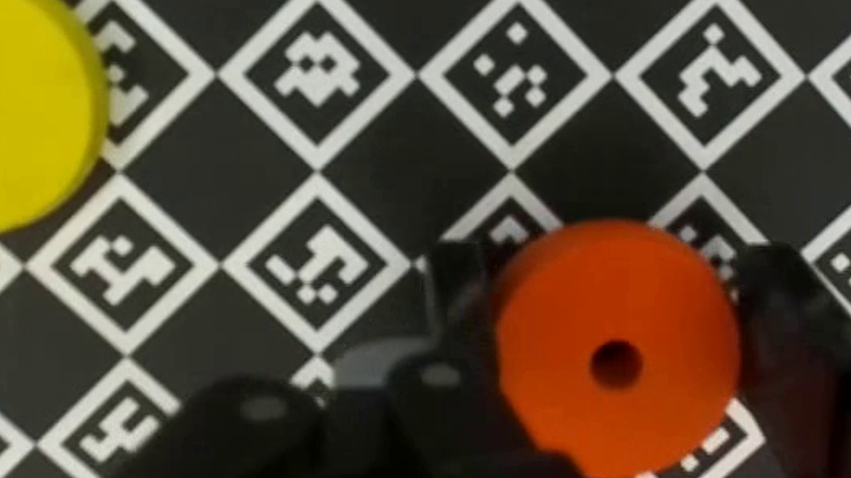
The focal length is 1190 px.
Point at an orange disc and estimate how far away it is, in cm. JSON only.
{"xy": [615, 315], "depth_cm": 16.1}
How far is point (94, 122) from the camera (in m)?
0.157
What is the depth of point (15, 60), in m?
0.154
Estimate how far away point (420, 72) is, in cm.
16.8
